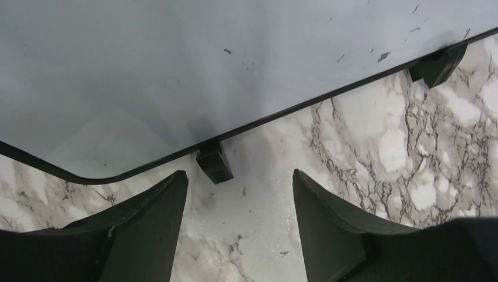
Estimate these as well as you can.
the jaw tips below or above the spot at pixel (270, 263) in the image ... above
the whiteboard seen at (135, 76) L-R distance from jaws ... 3.5 centimetres left
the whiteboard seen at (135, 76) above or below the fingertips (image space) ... above
